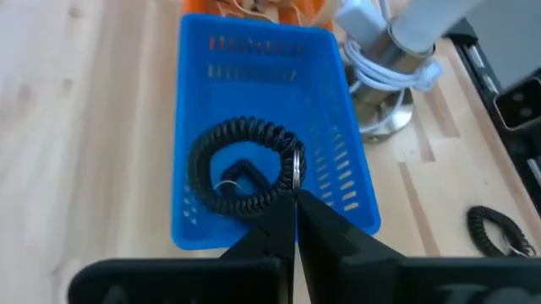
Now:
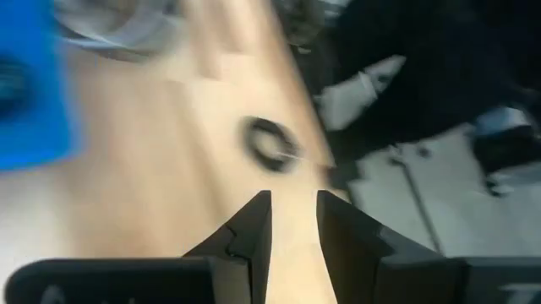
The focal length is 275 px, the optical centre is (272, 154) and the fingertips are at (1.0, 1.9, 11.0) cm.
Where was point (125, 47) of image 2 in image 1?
[369, 133]
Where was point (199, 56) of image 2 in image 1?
[420, 139]
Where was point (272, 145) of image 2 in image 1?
[497, 236]
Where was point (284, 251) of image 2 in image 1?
out of view
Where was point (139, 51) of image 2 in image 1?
[379, 136]
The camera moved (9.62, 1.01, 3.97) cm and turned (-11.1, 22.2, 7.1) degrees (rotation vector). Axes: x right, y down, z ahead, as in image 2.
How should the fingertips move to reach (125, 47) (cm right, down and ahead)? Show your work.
In image 1: (369, 133)
Lens distortion: small
Without the rotation = (369, 133) rotated by (11.1, -22.2, -7.1) degrees = (254, 75)
Parallax in x = 254 - 125 = 129 px
Pixels from centre = 254 - 272 = -18 px
Depth = (focal length · move right - pixels from centre · move ahead) / parallax = (275 · 9.62 - (-18) · 3.97) / 129 = (2645.5 - (-71.46)) / 129 = 2716.96 / 129 = 21.1 cm
Right of the camera ≈ -11.4 cm
Down from the camera ≈ -8.3 cm
Offset = (right, down, depth) - fingertips = (-11.4, -8.3, 21.1) - (1.0, 1.9, 11.0) = (-12.4, -10.2, 10.1) cm
If I closed now, would that point be between the fingertips? no
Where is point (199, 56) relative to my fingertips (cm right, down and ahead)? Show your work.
In image 1: (420, 139)
Lens distortion: small
Without the rotation = (420, 139) rotated by (11.1, -22.2, -7.1) degrees = (298, 78)
Parallax in x = 298 - 199 = 99 px
Pixels from centre = 298 - 272 = 26 px
Depth = (focal length · move right - pixels from centre · move ahead) / parallax = (275 · 9.62 - 26 · 3.97) / 99 = (2645.5 - 103.22) / 99 = 2542.28 / 99 = 25.7 cm
Right of the camera = (x - centre x) · depth / focal length = (199 - 272) · 25.7 / 275 = -6.8 cm
Down from the camera = (y - centre y) · depth / focal length = (56 - 154) · 25.7 / 275 = -9.2 cm
Offset = (right, down, depth) - fingertips = (-6.8, -9.2, 25.7) - (1.0, 1.9, 11.0) = (-7.8, -11.1, 14.7) cm
If I closed now, would that point be between the fingertips? no
